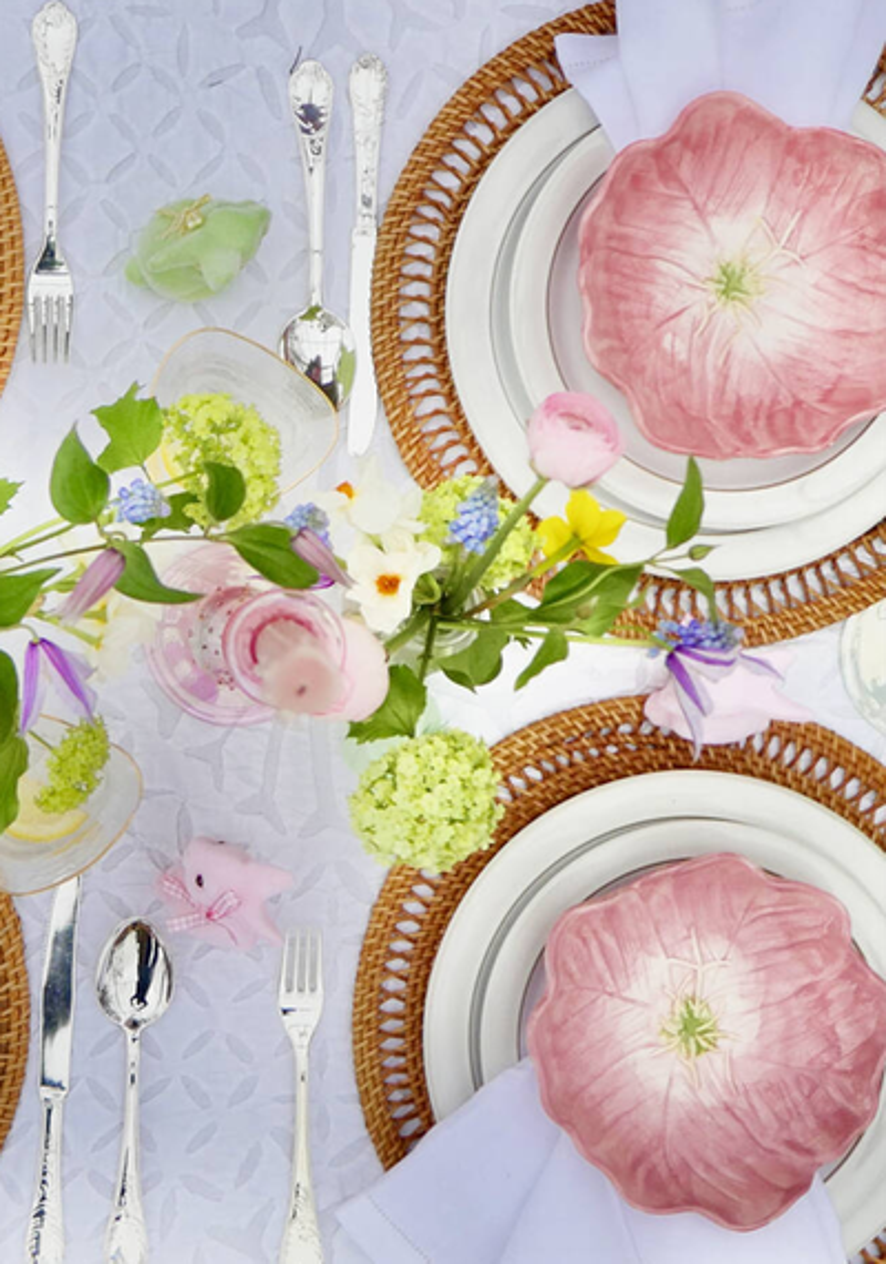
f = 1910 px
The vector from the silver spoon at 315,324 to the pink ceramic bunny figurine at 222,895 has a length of 34 cm.
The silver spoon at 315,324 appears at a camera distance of 112 cm.
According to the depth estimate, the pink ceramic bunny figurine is 112 cm from the camera.
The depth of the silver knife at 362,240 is 112 cm.
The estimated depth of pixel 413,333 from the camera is 112 cm.
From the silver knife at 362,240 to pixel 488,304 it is 9 cm.
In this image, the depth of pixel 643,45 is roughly 108 cm.
